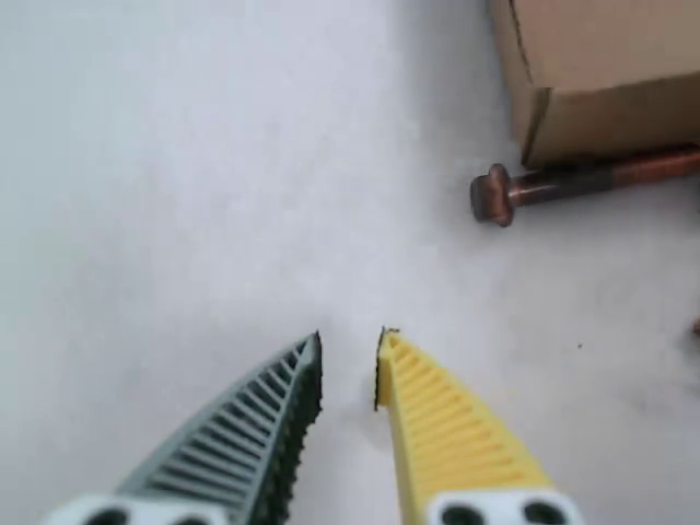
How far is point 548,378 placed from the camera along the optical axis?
0.154m

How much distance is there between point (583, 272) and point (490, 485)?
9.9 centimetres

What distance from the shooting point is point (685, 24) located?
0.459 ft

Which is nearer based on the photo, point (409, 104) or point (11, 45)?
point (409, 104)

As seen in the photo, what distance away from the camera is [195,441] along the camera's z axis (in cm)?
9.1

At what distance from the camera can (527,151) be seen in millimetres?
162

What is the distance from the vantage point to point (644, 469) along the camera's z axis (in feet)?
0.467

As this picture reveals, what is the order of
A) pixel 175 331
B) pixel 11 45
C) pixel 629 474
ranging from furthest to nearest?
pixel 11 45 > pixel 175 331 > pixel 629 474

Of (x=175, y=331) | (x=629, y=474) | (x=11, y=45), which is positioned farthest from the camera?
(x=11, y=45)

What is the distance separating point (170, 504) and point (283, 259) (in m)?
0.112

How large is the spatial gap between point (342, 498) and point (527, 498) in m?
0.090

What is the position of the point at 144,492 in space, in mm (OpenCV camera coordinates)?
(-33, 37, 80)

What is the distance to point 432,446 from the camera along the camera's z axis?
0.305ft

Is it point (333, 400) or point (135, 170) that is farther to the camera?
point (135, 170)

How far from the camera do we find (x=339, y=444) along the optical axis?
158mm

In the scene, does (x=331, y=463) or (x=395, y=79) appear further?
(x=395, y=79)

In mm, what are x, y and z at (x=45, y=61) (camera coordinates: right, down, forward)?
(-143, -94, 231)

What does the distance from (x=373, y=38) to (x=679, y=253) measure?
13.7 centimetres

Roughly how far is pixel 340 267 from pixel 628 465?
10.7 centimetres

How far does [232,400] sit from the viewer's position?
0.330 feet

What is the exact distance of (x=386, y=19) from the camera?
204mm

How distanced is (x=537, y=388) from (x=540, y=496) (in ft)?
0.263

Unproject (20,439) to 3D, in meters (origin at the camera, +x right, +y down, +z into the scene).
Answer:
(-0.119, 0.063, 0.177)
